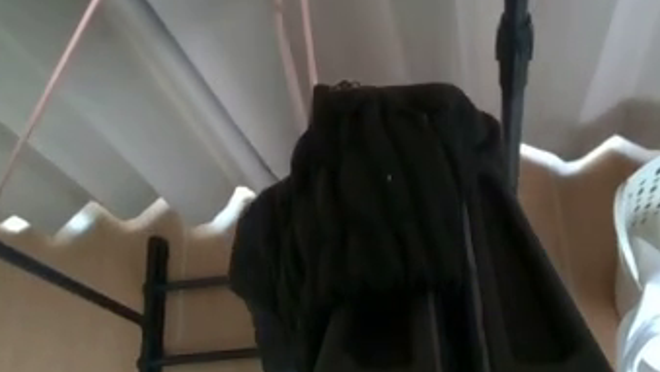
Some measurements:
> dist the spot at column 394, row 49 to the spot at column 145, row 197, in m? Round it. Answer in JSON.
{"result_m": 0.7}
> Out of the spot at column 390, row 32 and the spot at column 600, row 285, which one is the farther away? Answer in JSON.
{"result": "spot at column 600, row 285"}
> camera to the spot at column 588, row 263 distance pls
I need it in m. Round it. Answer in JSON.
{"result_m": 1.3}
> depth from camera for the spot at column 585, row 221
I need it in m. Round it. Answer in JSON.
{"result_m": 1.3}
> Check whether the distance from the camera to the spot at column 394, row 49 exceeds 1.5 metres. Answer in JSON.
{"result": false}
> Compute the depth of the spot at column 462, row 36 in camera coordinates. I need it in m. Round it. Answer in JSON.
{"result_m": 1.0}
